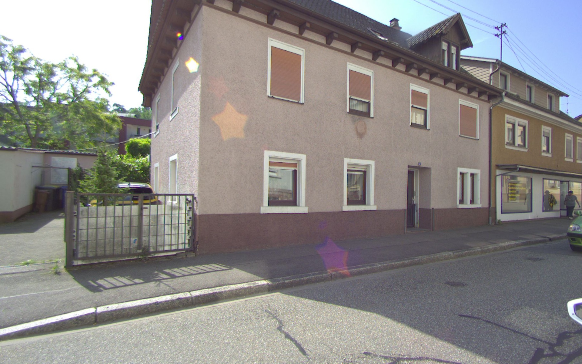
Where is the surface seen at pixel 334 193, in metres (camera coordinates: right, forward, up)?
(1.15, 8.40, -0.26)

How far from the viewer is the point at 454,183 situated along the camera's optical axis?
11.6 meters

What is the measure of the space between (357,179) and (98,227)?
711 cm

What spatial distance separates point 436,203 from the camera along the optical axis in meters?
10.9

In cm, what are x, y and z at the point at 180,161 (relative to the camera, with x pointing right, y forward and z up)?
(-286, 760, 55)

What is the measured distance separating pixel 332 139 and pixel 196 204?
4.04m

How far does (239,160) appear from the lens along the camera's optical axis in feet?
22.6

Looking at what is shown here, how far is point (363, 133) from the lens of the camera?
896cm

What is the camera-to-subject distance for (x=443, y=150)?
1123 centimetres

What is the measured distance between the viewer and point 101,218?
5697mm

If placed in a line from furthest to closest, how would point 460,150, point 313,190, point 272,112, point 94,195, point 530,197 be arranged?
1. point 530,197
2. point 460,150
3. point 313,190
4. point 272,112
5. point 94,195

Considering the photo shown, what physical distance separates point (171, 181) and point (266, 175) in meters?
3.41

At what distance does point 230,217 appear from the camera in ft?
22.2

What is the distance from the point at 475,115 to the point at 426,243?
7.30m

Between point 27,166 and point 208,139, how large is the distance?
10.6 metres

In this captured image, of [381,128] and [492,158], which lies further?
[492,158]

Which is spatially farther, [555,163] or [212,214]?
[555,163]

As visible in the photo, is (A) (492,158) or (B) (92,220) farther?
(A) (492,158)

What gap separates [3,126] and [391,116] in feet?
79.4

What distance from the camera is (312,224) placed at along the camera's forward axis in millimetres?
7982

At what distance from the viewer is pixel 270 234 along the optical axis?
732 cm

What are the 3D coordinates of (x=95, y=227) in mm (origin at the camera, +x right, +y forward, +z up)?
(-3765, 5698, -790)

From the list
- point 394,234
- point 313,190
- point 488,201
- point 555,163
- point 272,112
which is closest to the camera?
point 272,112
